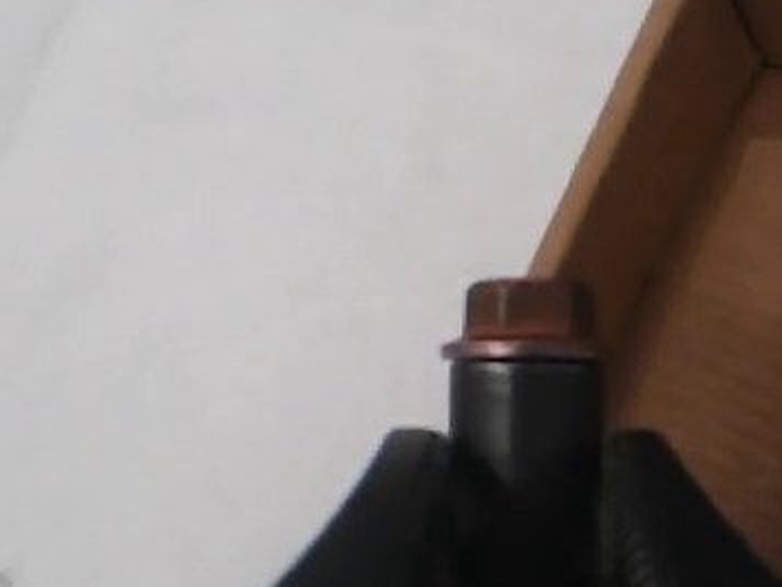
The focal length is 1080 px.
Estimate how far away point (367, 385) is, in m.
0.23
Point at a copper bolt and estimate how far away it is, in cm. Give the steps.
Pixel: (515, 316)
Edge pixels: (465, 318), (593, 318)
Apparent size = 593 - 465 = 128 px
Actual size ≈ 1.3 cm
Distance from the camera = focal length * actual size / apparent size = 1080 * 1.3 / 128 = 11.0 cm
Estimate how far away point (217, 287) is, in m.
0.24
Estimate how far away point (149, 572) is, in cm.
22.6
